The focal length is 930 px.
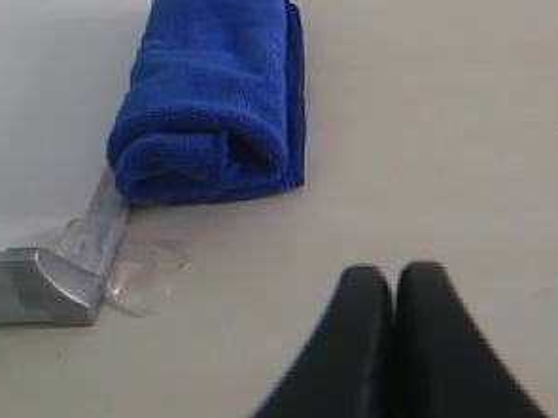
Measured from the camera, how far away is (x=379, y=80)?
0.45 m

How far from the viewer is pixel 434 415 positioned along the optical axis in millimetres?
84

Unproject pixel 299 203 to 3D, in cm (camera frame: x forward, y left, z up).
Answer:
(39.4, -0.9, 0.2)

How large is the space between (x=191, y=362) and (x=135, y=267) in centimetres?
5.5

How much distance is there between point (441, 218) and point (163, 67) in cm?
13.8

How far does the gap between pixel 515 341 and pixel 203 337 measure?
0.365 feet

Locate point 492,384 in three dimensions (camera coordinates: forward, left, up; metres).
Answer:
(0.088, -0.020, -0.016)

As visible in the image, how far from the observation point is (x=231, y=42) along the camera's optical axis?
0.43 meters

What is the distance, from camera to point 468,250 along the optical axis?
36.0cm

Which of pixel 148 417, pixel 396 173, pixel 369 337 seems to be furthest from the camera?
pixel 396 173

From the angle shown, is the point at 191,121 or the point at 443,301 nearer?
the point at 443,301

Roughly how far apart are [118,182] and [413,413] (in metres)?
0.30

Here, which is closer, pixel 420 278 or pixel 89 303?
pixel 420 278

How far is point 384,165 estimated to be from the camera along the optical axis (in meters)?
0.40

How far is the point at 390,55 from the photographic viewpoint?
0.46 m

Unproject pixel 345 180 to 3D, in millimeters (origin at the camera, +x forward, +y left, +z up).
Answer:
(400, -28, 12)

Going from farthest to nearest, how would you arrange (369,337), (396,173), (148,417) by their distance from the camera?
1. (396,173)
2. (148,417)
3. (369,337)

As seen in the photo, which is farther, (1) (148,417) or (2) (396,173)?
(2) (396,173)

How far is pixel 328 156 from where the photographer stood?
1.357 feet

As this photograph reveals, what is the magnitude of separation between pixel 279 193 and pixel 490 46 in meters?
0.14

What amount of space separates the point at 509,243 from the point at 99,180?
177 millimetres

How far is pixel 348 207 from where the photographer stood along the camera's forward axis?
1.273 feet

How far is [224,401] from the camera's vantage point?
329 millimetres
